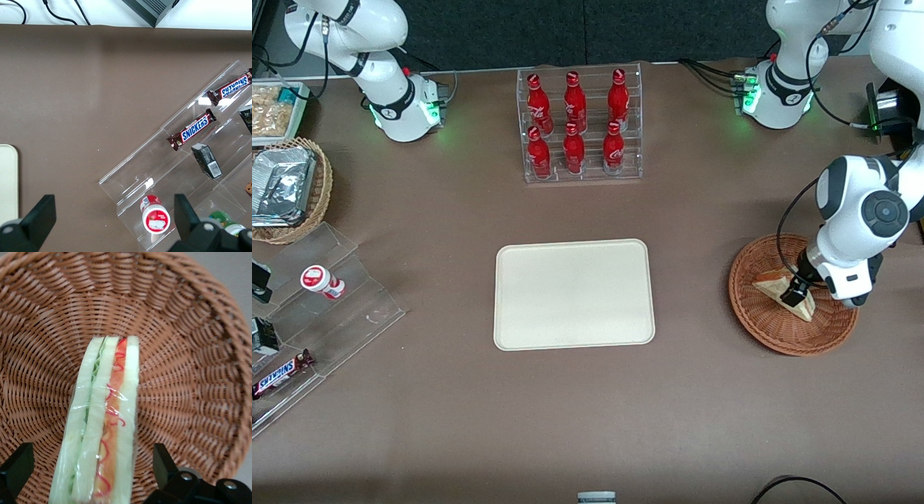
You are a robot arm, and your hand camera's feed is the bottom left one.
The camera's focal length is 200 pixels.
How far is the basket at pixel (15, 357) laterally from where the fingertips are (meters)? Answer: 0.09m left, roughly.
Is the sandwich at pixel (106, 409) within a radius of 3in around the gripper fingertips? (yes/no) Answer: Yes
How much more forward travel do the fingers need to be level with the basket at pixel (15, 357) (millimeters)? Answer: About 70mm along the axis.
